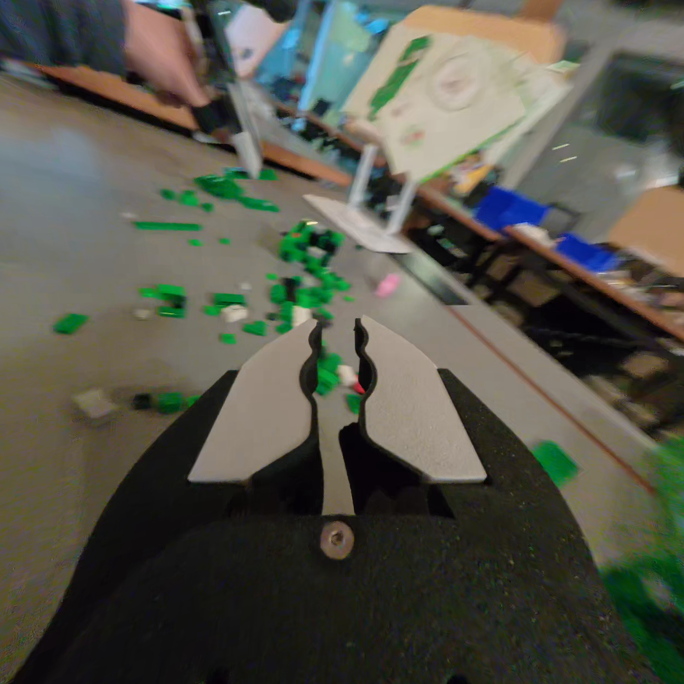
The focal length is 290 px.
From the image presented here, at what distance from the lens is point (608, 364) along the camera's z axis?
61.92 inches

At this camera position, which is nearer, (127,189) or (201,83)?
(201,83)

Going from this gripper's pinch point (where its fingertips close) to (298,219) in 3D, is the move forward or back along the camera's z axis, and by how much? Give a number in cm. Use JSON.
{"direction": "forward", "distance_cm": 35.7}

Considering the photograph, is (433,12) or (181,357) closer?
(181,357)

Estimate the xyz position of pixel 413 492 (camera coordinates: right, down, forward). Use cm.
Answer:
(1.5, 3.2, 6.0)

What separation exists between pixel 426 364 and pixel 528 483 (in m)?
0.043

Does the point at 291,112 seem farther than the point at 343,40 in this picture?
No

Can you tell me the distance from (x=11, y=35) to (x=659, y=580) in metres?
0.514

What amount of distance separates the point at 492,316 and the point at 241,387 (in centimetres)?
58.2

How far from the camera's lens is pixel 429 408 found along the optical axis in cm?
8.0

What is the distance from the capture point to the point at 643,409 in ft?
9.295

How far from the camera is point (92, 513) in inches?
4.66

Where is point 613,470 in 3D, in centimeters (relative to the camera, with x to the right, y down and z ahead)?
(30.8, 14.6, 32.6)

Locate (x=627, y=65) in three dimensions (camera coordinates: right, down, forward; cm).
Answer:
(268.9, -260.8, 270.2)

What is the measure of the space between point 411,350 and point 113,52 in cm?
37.4

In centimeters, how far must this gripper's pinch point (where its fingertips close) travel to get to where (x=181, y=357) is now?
11.8

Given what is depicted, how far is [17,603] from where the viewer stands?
95mm

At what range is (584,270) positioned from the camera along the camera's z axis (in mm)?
1297

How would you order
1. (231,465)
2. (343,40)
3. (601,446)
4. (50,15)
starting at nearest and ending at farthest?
1. (231,465)
2. (50,15)
3. (601,446)
4. (343,40)

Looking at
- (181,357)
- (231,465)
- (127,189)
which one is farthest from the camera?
(127,189)

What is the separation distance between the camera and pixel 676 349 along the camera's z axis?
1.155 meters

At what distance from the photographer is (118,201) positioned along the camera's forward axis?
0.295 metres

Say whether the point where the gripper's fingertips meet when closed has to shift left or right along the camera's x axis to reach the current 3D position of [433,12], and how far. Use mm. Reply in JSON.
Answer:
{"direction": "right", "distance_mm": 166}

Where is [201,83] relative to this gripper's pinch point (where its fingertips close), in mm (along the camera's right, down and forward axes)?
(-142, -254, 149)

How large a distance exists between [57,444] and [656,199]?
180.7 centimetres

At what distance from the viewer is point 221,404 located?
0.267 feet

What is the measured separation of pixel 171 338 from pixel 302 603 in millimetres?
197
